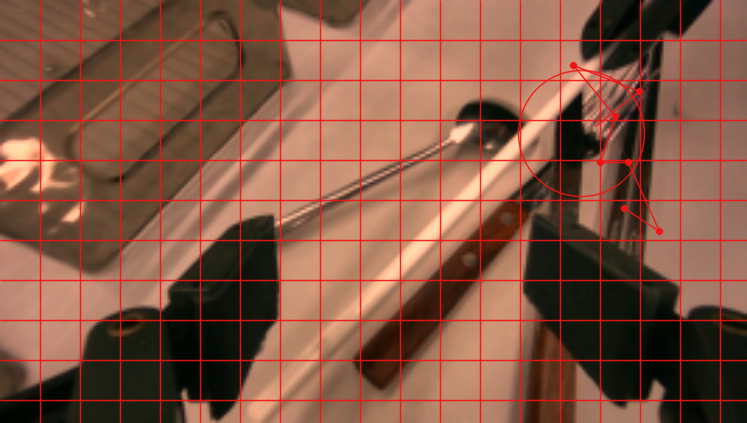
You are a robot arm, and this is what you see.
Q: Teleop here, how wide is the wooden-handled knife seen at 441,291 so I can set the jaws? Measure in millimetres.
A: 14 mm or so.
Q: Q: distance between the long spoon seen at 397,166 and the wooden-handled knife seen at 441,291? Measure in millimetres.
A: That's roughly 65 mm.
